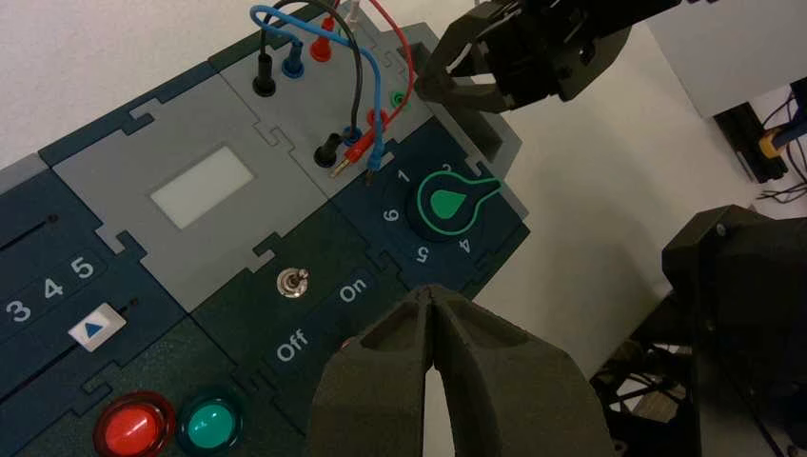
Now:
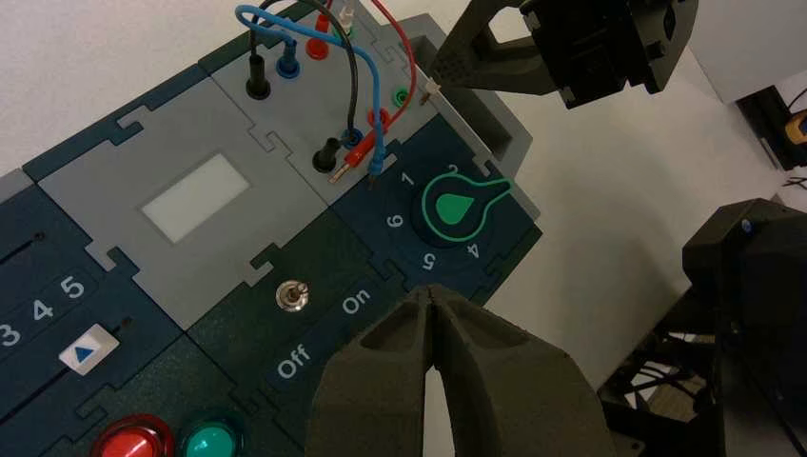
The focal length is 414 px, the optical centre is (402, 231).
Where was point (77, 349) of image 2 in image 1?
[87, 325]
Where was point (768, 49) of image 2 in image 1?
[742, 68]
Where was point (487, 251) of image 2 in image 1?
[478, 247]
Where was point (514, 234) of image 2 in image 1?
[503, 231]
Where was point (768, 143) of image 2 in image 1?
[744, 156]
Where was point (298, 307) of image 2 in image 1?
[297, 294]
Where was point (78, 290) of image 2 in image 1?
[88, 271]
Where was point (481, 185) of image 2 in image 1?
[472, 183]
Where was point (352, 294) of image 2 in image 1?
[349, 283]
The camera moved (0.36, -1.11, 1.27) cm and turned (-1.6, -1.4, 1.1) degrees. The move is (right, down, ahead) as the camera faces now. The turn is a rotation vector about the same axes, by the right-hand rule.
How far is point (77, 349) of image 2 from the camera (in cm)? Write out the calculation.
Match in image 1: (87, 325)
Lens distortion: small
With the camera's turn undone = (87, 325) rotated by (1.6, 1.4, -1.1) degrees = (106, 317)
Shift in y = 317 - 349 = -32 px
Pixels from centre = 317 - 231 = 86 px
Depth = (focal length * move down - pixels from centre * move ahead) / shift = (414 * (-1.11) - 86 * 1.27) / (-32) = (-459.54 - 109.22) / (-32) = -568.76 / (-32) = 17.8 cm
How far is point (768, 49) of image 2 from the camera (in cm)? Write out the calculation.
Match in image 1: (742, 68)
Lens distortion: small
With the camera's turn undone = (742, 68) rotated by (1.6, 1.4, -1.1) degrees = (760, 44)
Shift in x = 760 - 768 = -8 px, too small to triangulate
Depth by eye ~ 45.0 cm
